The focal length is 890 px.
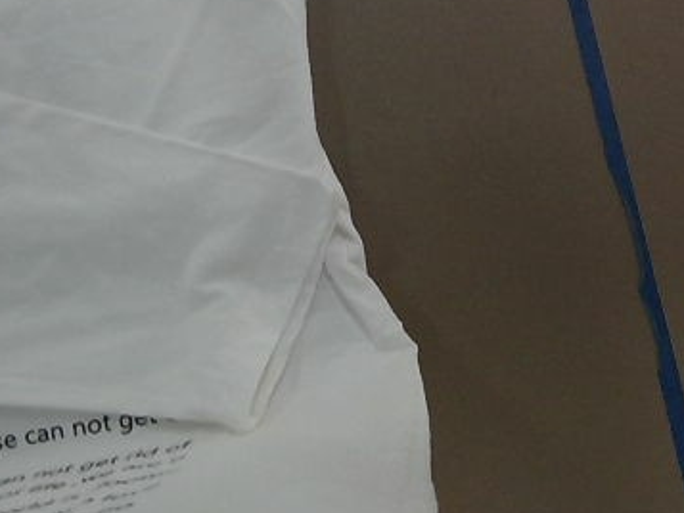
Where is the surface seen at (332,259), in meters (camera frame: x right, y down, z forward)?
(-0.005, 0.001, 0.411)

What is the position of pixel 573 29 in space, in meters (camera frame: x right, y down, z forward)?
(0.119, -0.116, 0.456)

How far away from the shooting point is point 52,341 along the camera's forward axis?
0.40 meters

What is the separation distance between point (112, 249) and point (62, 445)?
0.09 m

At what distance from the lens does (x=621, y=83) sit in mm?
452

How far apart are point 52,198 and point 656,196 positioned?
29.3 centimetres

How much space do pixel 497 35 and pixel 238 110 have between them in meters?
0.14

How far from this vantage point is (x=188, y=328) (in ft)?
1.31

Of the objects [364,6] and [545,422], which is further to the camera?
[364,6]

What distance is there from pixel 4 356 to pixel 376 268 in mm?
178

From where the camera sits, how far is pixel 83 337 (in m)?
0.40

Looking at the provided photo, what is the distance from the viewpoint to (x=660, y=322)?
0.43 m

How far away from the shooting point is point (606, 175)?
44.4cm

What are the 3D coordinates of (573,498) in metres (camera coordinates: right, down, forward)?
(0.109, 0.114, 0.421)

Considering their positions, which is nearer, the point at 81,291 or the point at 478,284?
the point at 81,291

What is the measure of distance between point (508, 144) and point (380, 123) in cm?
6.5

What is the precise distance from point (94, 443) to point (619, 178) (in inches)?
11.00

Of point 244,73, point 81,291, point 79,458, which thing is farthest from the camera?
point 244,73

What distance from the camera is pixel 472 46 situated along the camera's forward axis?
45.4cm

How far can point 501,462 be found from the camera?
0.42 meters

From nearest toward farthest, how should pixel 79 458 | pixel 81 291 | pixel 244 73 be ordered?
pixel 79 458
pixel 81 291
pixel 244 73

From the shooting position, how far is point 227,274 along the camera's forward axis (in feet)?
1.34

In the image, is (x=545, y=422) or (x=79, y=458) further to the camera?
(x=545, y=422)
